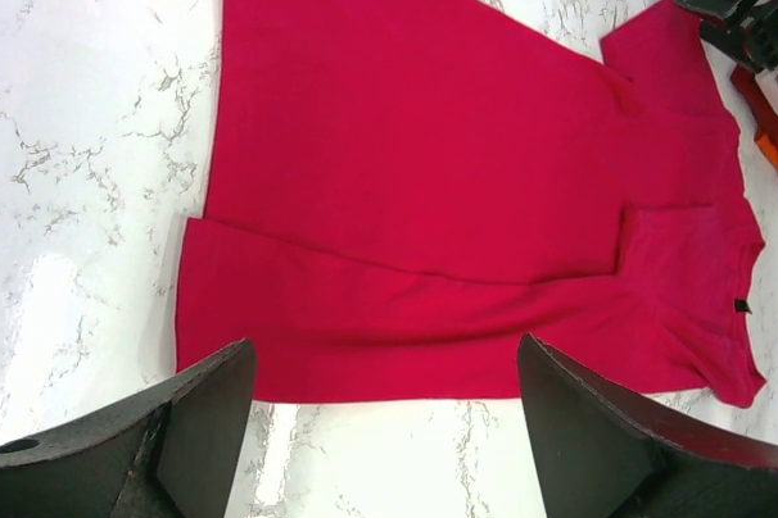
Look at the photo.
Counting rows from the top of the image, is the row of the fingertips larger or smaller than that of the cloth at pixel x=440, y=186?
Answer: Larger.
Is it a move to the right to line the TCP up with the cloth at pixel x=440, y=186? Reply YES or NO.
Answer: YES.
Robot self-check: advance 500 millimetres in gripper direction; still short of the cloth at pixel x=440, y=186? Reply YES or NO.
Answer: NO.
